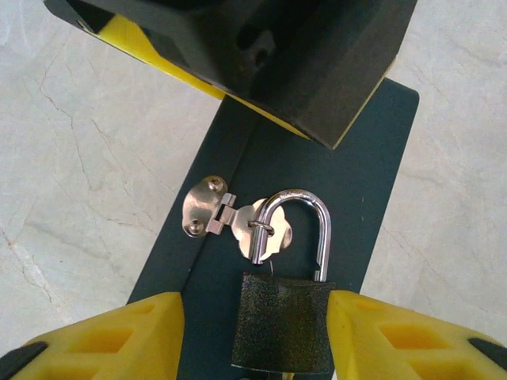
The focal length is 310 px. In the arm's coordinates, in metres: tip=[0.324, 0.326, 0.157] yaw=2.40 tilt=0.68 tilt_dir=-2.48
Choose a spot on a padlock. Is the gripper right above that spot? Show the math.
Padlock: pixel (280, 336)
Going straight down, the gripper lands at: (249, 302)
Offset right in the image ≈ 0.010 m
Offset up in the image ≈ -0.011 m
Image right, in the arm's axes = (cos(yaw), sin(yaw)) = (cos(2.40), sin(2.40)) = (-0.737, 0.675)
Image up, in the arm's axes = (-sin(yaw), cos(yaw)) = (-0.675, -0.737)
Move = offset right × image right + offset up × image up = 0.010 × (-0.737, 0.675) + (-0.011) × (-0.675, -0.737) = (0.000, 0.015) m
Goal = tip + move = (0.324, 0.326) + (0.000, 0.015) = (0.324, 0.341) m
Length of the move = √(0.000² + 0.015²) = 0.015 m
Lined up (within 0.02 m)? 0.015 < 0.02, so yes
